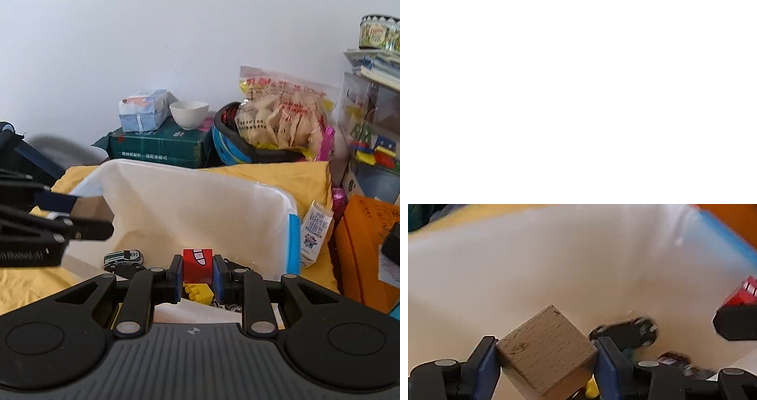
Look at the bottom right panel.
teleop here, will the wooden cube at pixel (x=547, y=365) fit between the pads at 7 centimeters open?
Answer:
yes
The wooden cube at pixel (x=547, y=365) or the open white plastic bin at pixel (x=453, y=263), farther from camera?
Answer:
My answer is the open white plastic bin.
